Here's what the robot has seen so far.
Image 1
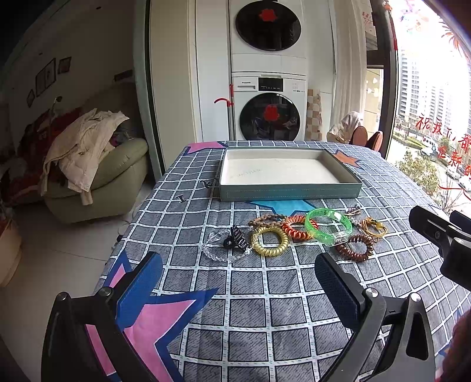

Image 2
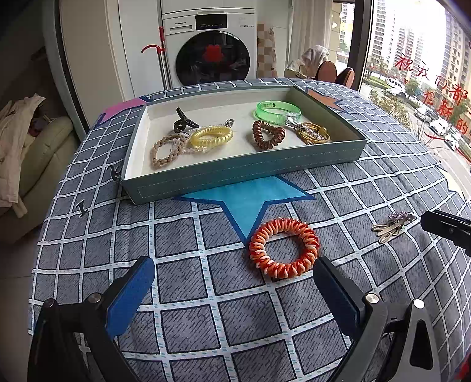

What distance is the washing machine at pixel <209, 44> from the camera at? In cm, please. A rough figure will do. 94 cm
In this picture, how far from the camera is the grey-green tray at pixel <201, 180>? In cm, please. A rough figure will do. 18 cm
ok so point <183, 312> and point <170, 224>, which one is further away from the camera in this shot Point <170, 224>
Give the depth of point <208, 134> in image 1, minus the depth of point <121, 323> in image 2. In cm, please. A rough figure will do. 137 cm
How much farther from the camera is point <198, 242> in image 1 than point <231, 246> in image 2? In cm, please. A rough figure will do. 10 cm
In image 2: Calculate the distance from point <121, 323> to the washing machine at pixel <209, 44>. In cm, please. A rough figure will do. 133 cm
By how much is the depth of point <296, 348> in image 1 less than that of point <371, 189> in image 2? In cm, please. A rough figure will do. 7 cm
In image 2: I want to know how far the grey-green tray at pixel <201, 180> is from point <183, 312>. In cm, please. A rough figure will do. 12 cm
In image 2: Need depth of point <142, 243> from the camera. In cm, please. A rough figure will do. 15 cm
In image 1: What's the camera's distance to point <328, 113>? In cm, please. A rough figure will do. 139 cm
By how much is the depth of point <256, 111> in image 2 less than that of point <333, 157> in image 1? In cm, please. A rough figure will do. 14 cm
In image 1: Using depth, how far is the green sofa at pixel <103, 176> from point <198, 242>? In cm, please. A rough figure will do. 95 cm
